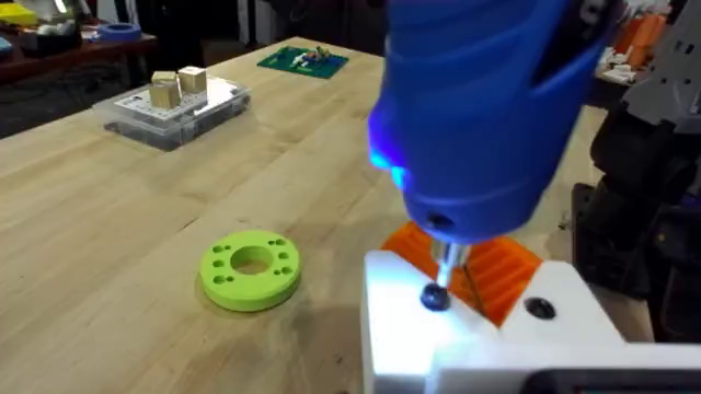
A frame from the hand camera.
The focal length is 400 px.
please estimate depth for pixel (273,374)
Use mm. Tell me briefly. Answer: Somewhere near 297 mm.
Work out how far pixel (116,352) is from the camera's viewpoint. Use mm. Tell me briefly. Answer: Roughly 299 mm.
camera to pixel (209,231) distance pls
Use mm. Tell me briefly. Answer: Roughly 416 mm from the viewpoint.
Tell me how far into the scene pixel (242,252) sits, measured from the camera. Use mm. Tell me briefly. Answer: 376 mm or so.
